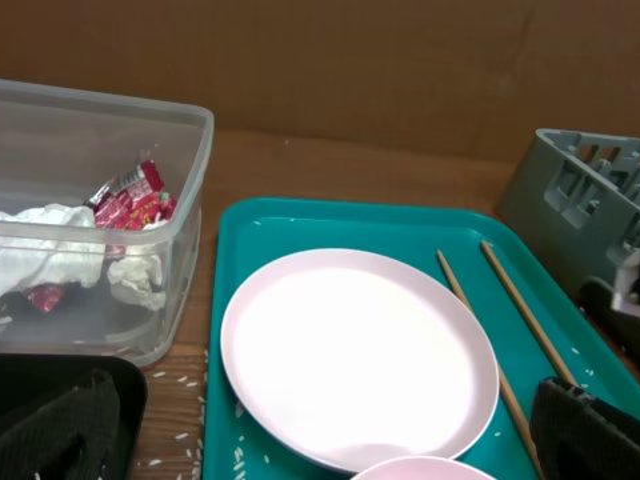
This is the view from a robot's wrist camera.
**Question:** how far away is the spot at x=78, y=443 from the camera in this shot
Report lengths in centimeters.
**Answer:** about 8.2 centimeters

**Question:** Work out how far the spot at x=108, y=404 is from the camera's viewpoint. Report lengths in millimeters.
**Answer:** about 92 millimeters

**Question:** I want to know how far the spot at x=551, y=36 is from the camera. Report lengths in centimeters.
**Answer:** about 55.7 centimeters

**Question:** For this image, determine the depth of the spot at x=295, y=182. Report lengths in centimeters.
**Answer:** about 50.1 centimeters

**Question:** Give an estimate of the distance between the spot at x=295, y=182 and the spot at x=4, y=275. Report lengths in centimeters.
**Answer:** about 31.2 centimeters

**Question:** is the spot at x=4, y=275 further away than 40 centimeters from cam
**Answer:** nope

